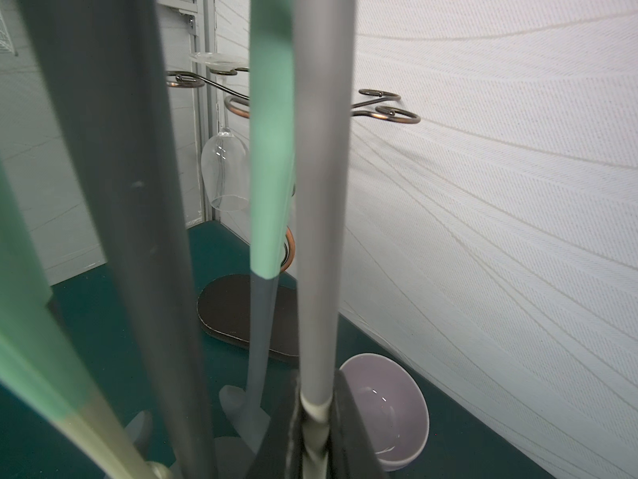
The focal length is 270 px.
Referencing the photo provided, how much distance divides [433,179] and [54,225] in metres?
0.580

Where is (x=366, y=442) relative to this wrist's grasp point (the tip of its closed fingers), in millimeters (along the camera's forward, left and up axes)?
(-30, -13, 3)

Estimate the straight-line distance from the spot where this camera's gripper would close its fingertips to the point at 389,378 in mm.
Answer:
326

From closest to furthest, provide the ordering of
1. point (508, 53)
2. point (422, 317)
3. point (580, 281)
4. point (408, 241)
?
point (508, 53) → point (580, 281) → point (408, 241) → point (422, 317)

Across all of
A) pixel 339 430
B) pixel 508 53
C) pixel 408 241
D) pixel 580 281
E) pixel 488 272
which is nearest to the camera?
pixel 339 430

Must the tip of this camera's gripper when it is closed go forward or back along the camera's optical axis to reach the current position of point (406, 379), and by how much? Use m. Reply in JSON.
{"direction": "forward", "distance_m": 0.276}

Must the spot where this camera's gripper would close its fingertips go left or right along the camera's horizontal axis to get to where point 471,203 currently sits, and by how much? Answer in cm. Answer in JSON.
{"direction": "right", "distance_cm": 19.2}

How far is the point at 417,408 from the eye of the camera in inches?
14.05

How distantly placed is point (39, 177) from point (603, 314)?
73.9 cm

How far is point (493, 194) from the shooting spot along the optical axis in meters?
0.323

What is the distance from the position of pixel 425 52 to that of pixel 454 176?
13.8 cm

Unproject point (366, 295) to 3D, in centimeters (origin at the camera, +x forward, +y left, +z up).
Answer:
(48.6, -8.5, -9.2)

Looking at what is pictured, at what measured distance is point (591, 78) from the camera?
246 mm

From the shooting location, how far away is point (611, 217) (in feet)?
0.885

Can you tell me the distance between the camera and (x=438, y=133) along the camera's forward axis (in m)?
0.329

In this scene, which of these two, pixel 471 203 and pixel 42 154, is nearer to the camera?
pixel 471 203

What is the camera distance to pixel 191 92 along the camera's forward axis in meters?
0.496

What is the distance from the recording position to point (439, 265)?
0.391m

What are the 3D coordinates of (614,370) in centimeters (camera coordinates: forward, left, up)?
(30.8, -32.4, -13.4)

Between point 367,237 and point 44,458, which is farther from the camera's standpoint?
point 367,237

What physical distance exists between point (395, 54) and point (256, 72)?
0.307 metres

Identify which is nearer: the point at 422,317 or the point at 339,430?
the point at 339,430

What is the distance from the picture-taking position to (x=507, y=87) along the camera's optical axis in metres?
0.280

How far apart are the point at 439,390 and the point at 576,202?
12.10 inches

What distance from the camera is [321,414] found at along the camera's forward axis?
0.077m

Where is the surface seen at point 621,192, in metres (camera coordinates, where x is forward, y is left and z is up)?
(0.260, -0.285, 0.041)

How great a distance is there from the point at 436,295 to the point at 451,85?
26.4 centimetres
